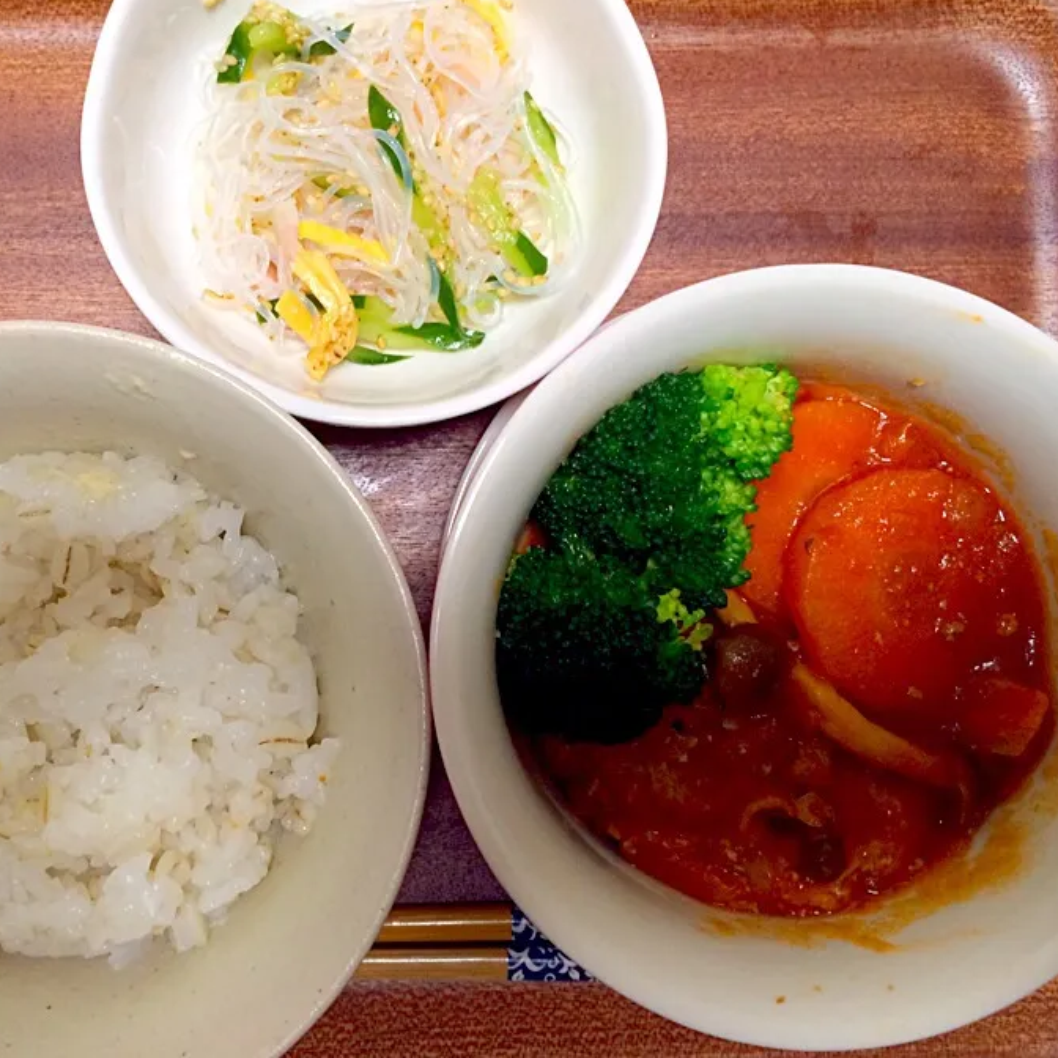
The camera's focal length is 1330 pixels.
With the gripper opened to 1 in, will the carrot slice at x=896, y=586 fit between the fingers? (Y/N)
N
